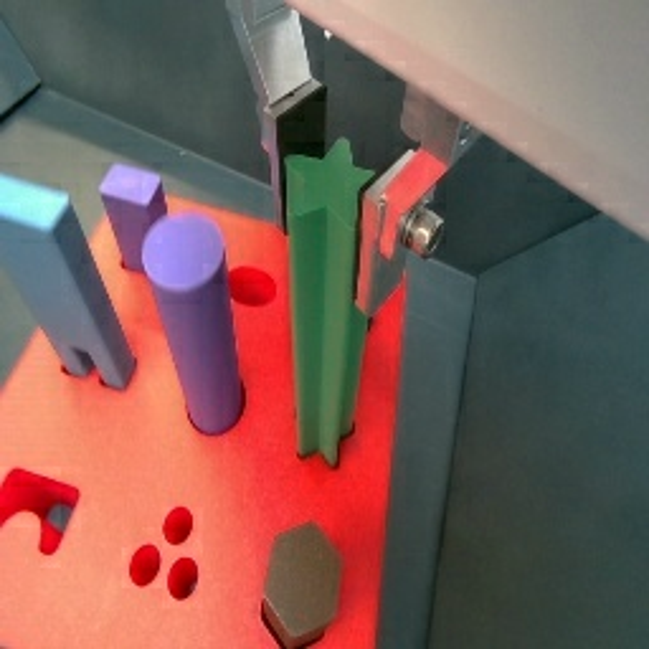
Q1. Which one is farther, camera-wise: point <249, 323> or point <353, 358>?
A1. point <249, 323>

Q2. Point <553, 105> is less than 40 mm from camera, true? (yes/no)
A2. no

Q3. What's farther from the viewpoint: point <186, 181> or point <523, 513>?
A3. point <186, 181>

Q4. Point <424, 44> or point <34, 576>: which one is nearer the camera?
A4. point <424, 44>

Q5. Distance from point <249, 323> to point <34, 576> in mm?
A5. 152 mm

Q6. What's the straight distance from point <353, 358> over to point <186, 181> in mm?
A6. 287 mm

